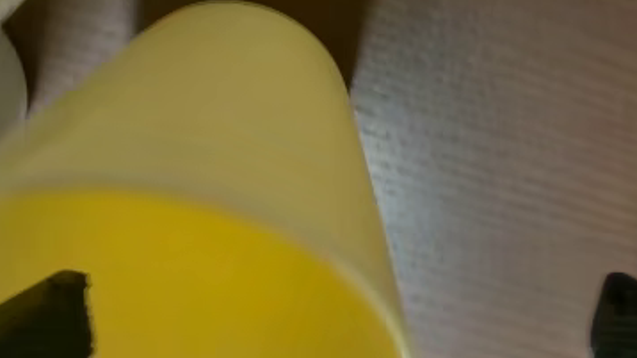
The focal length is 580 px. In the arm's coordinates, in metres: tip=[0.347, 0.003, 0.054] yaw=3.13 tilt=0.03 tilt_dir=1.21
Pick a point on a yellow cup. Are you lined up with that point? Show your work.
Yellow cup: at (180, 186)
Going straight down, the gripper lands at: (333, 113)
Error right in the image ≈ -0.015 m
Error up in the image ≈ 0.037 m (measured parallel to the ground, though from here the point appears below the landing spot)
Image right, in the arm's axes = (cos(yaw), sin(yaw)) = (cos(3.13), sin(3.13)) = (-1.000, 0.012)
Image up, in the arm's axes = (-sin(yaw), cos(yaw)) = (-0.012, -1.000)
Move = error right × image right + error up × image up = -0.015 × (-1.000, 0.012) + 0.037 × (-0.012, -1.000) = (0.015, -0.037) m
New position = tip + move = (0.347, 0.003) + (0.015, -0.037) = (0.362, -0.034) m
Distance to move = √(0.015² + (-0.037)²) = 0.040 m
Lined up (within 0.02 m)? 0.040 ≥ 0.02, so no
